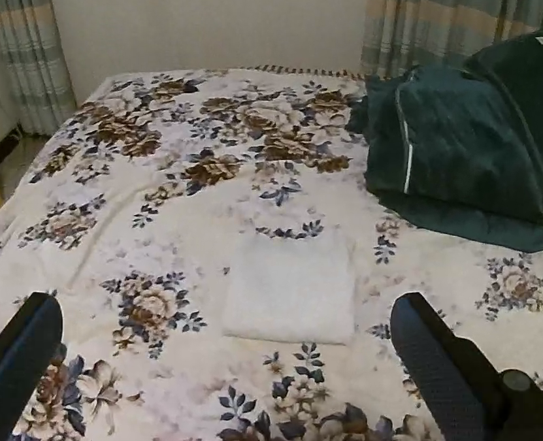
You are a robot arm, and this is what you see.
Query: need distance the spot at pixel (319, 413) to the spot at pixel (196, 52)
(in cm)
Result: 161.0 cm
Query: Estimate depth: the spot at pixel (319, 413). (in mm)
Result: 645 mm
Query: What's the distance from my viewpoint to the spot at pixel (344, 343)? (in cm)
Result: 75.0 cm
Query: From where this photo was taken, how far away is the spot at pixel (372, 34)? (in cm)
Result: 149.8 cm
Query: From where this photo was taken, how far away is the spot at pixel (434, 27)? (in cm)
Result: 146.6 cm
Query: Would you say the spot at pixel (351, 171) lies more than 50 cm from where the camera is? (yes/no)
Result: Yes
